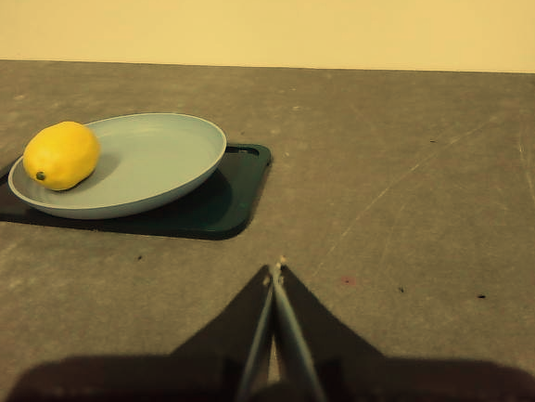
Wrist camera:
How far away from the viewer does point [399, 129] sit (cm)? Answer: 50.9 centimeters
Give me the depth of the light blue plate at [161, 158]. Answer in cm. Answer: 43.8 centimeters
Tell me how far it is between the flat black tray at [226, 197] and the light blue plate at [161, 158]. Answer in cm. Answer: 10.1 centimeters
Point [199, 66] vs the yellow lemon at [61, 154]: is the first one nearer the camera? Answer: No
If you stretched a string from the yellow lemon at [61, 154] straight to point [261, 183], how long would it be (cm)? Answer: 18.1 centimeters
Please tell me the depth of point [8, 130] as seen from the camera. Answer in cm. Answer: 54.0 centimeters
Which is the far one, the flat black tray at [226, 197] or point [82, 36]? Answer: Point [82, 36]
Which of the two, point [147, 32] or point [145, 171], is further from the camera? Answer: Point [147, 32]
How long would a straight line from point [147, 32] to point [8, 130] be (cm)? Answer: 32.5 centimeters
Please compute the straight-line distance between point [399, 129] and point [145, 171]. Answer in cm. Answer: 30.4 centimeters
